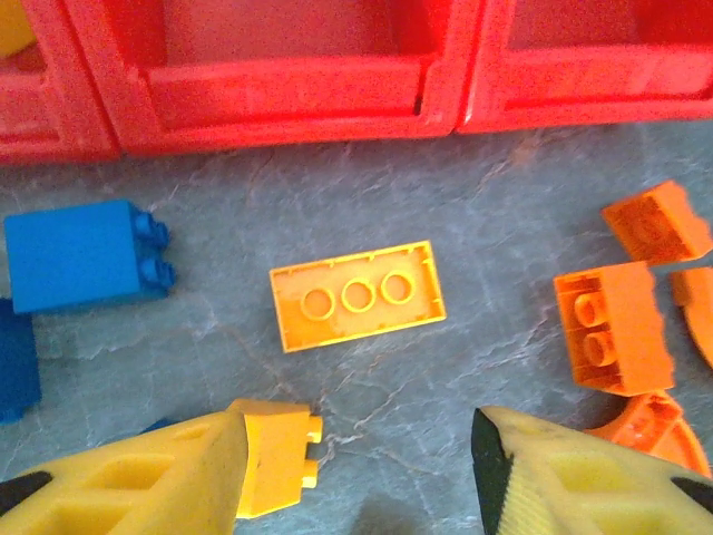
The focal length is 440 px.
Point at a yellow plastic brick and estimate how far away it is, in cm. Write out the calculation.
Location: (374, 292)
Edge pixels: (276, 311), (437, 281)
Apparent span = √((437 − 276)² + (311 − 281)²) = 164 px
Real span ≈ 6.4 cm
Depth = focal length × real span ÷ apparent span = 440 × 6.4 ÷ 164 = 17.2 cm
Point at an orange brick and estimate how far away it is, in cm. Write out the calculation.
Location: (613, 322)
Edge pixels: (602, 268), (628, 394)
Apparent span = √((628 − 602)² + (394 − 268)²) = 129 px
Real span ≈ 4.7 cm
Depth = focal length × real span ÷ apparent span = 440 × 4.7 ÷ 129 = 16.0 cm
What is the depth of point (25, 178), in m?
0.17
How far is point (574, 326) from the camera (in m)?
0.19
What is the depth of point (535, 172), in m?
0.20
